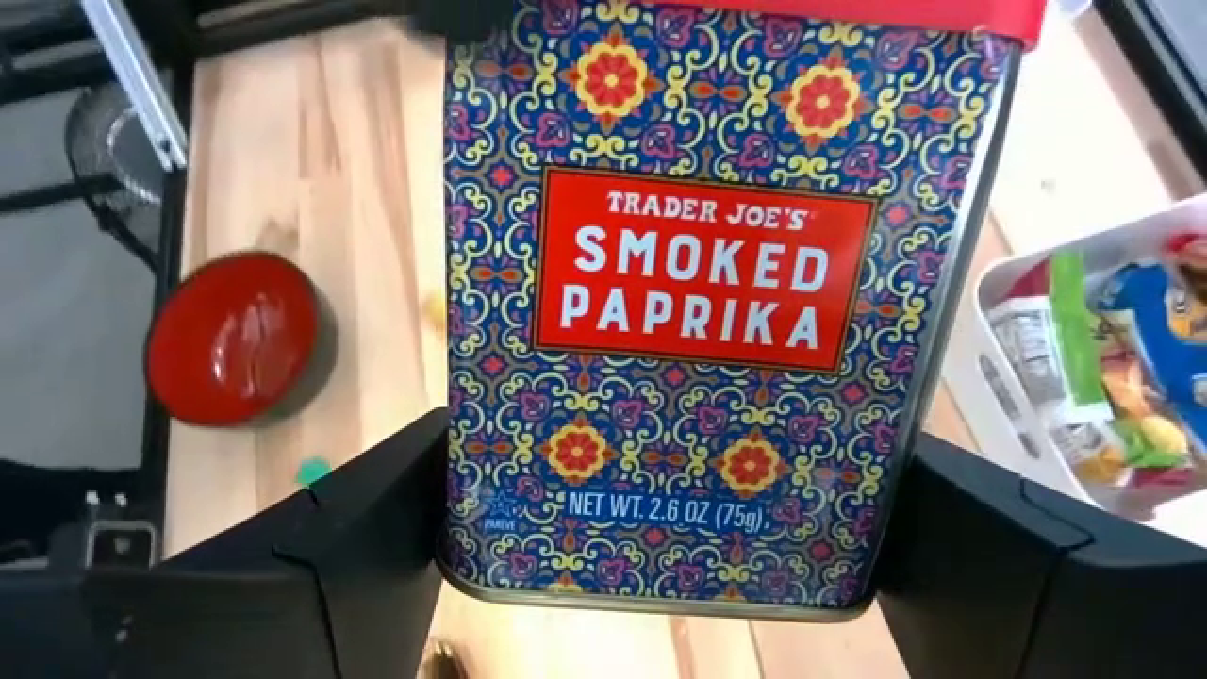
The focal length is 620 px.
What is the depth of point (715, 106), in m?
0.064
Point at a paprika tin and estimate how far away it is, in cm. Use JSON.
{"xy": [719, 163], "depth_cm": 6.6}
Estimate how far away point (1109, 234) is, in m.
0.316
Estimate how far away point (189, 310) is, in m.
0.390
